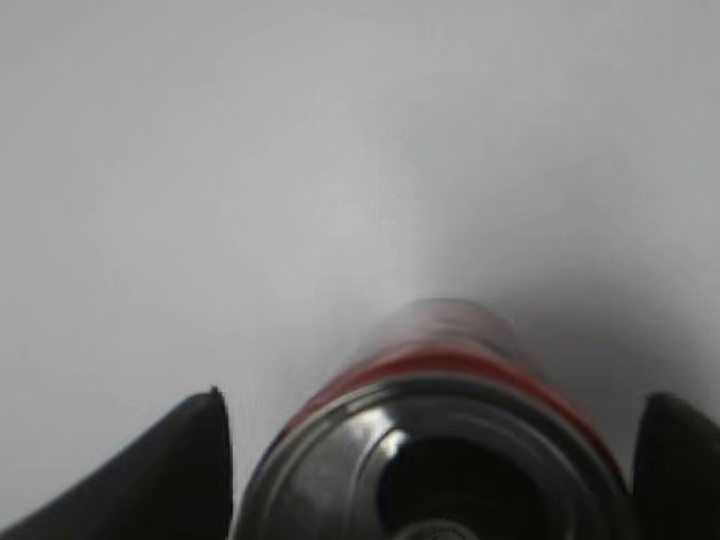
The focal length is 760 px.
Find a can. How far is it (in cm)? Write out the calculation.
Position in the image: (435, 500)
Edge pixels: (256, 471), (619, 471)
Apparent size = 619 − 256 = 363 px
Actual size ≈ 4.9 cm
Distance from the camera = focal length × actual size / apparent size = 760 × 4.9 / 363 = 10.3 cm
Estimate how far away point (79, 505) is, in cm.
8.5
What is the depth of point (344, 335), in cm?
24.9
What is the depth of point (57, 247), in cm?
25.3
